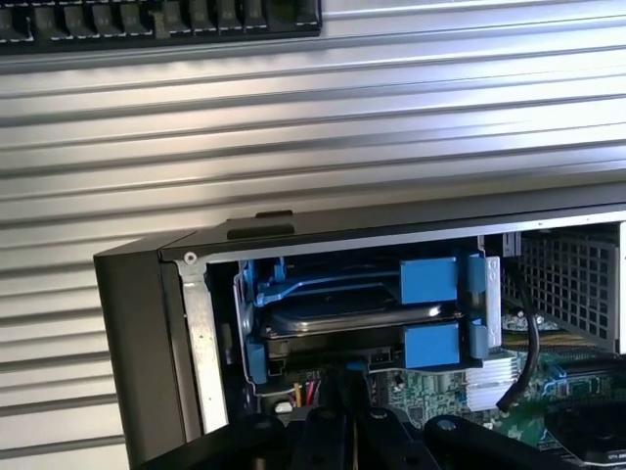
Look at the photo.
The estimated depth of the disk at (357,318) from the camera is 187 mm.
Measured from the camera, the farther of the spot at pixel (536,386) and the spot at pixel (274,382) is the spot at pixel (536,386).
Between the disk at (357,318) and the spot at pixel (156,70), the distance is 261 mm.
